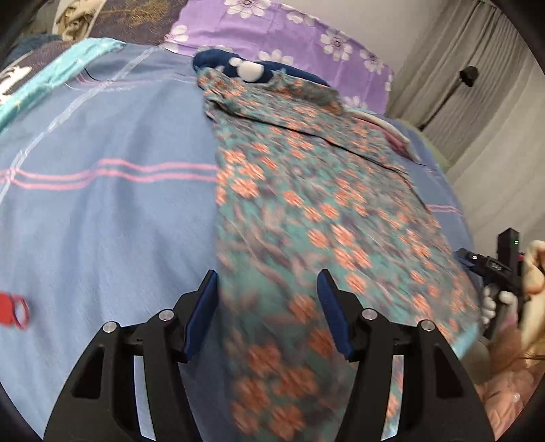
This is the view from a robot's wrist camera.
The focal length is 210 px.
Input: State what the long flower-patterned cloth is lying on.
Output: The long flower-patterned cloth is lying on a bed covered with a blue sheet.
Input: At what distance from the camera does the blue striped bedsheet at (x=102, y=221) appear? I need it in centimeters.
Output: 10.4
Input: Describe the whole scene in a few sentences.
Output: A long teal cloth with orange flowers is spread over a bed with a blue sheet that has pink stripes. Purple fabric with white flowers is at the far end, and pale curtains hang on the right. Black gripper fingers show at the bottom, and another black gripper is at the right edge near a person.
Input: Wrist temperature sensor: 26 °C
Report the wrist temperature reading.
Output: 26 °C
Input: The point at (x=245, y=68) is how far from the camera? I need it in centimeters.
Output: 39.7
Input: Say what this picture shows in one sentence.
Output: It shows a floral cloth laid out across a bed, seen from above a black gripper, with a second gripper at the right side.
